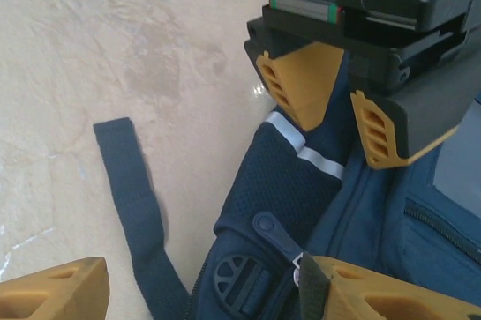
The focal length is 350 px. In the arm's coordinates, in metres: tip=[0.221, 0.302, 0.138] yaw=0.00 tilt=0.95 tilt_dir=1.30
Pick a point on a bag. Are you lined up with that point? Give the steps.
Bag: at (306, 193)
Where the gripper would land if it went straight down: (131, 292)
Error right in the image ≈ 0.090 m
Error up in the image ≈ 0.054 m
Image right, in the arm's axes = (cos(yaw), sin(yaw)) = (cos(0.00), sin(0.00)) = (1.000, 0.000)
Image up, in the arm's axes = (-sin(yaw), cos(yaw)) = (0.000, 1.000)
Move = error right * image right + error up * image up = 0.090 * (1.000, 0.000) + 0.054 * (0.000, 1.000) = (0.090, 0.054) m
Target = tip + move = (0.221, 0.302) + (0.090, 0.054) = (0.311, 0.356) m
Length of the move = sqrt(0.090^2 + 0.054^2) = 0.105 m
Lined up (within 0.02 m)? 0.105 >= 0.02, so no
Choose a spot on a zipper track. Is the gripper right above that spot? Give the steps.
Zipper track: at (414, 211)
Where the gripper would land if it went straight down: (131, 292)
Error right in the image ≈ 0.134 m
Error up in the image ≈ 0.039 m
Image right, in the arm's axes = (cos(yaw), sin(yaw)) = (cos(0.00), sin(0.00)) = (1.000, 0.000)
Image up, in the arm's axes = (-sin(yaw), cos(yaw)) = (0.000, 1.000)
Move = error right * image right + error up * image up = 0.134 * (1.000, 0.000) + 0.039 * (0.000, 1.000) = (0.134, 0.039) m
Target = tip + move = (0.221, 0.302) + (0.134, 0.039) = (0.355, 0.341) m
Length of the move = sqrt(0.134^2 + 0.039^2) = 0.140 m
Lined up (within 0.02 m)? 0.140 >= 0.02, so no
